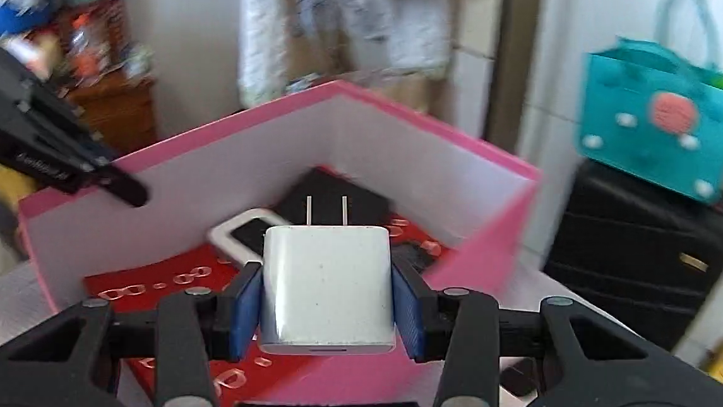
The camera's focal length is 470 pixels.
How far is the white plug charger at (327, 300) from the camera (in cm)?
13.8
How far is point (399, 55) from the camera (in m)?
1.298
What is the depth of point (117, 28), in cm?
119.9
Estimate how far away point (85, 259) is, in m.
0.307
